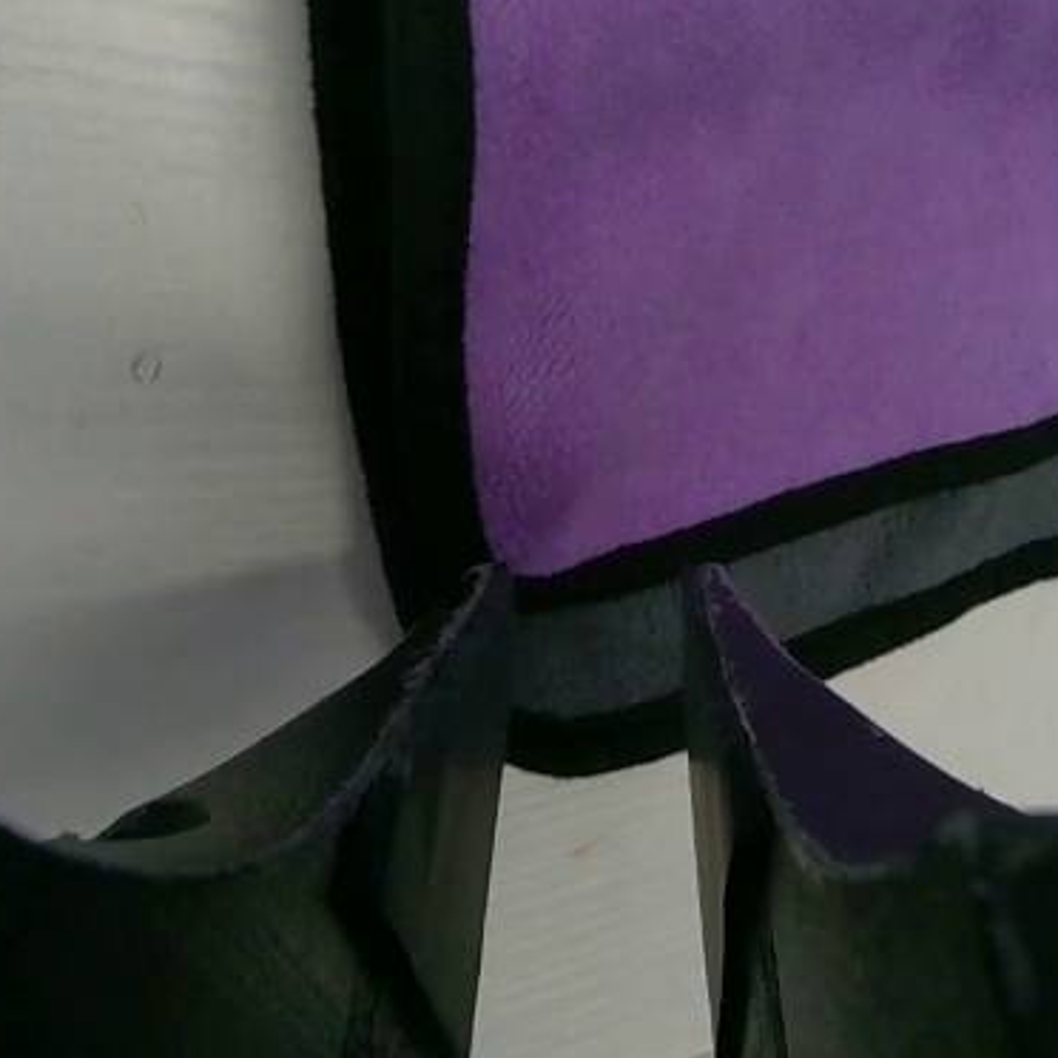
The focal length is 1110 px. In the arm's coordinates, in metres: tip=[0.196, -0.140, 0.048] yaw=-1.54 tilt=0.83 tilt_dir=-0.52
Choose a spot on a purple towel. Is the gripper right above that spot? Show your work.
Purple towel: pixel (797, 191)
Where the gripper would land: (517, 526)
Offset right in the picture: about 0.053 m
Offset up in the picture: about 0.051 m
Picture right, in the arm's axes = (cos(yaw), sin(yaw)) = (cos(-1.54), sin(-1.54)) = (0.031, -1.000)
Picture up, in the arm's axes = (-sin(yaw), cos(yaw)) = (1.000, 0.031)
Move = offset right * picture right + offset up * picture up = 0.053 * (0.031, -1.000) + 0.051 * (1.000, 0.031) = (0.053, -0.051) m
Target = tip + move = (0.196, -0.140) + (0.053, -0.051) = (0.249, -0.191) m
Length of the move = sqrt(0.053^2 + (-0.051)^2) = 0.074 m
Lined up (within 0.02 m)? 0.074 >= 0.02, so no
